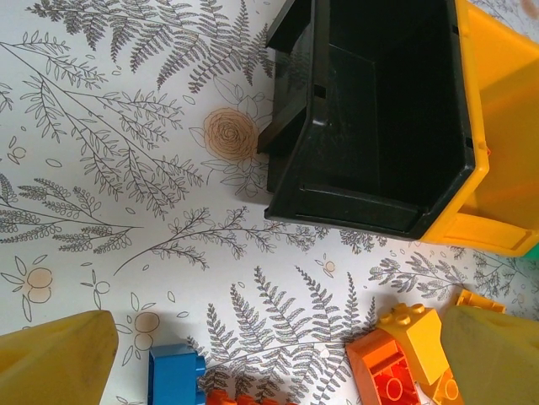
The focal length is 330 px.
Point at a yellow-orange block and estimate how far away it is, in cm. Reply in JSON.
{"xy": [414, 325], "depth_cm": 21.6}
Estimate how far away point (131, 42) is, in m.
0.214
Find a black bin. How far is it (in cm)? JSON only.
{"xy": [367, 138], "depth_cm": 27.7}
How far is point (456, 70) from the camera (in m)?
0.222
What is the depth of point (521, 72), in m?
0.296
